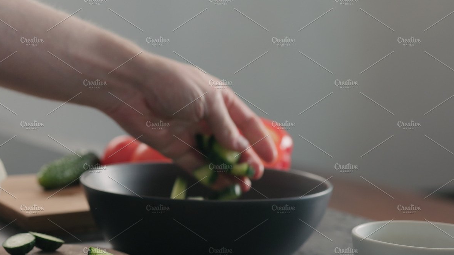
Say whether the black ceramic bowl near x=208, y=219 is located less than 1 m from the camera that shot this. Yes.
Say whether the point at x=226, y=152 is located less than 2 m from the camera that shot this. Yes.
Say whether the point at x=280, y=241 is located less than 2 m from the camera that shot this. Yes.
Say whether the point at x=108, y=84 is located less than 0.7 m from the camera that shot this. No.
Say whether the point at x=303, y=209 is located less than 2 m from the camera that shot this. Yes.
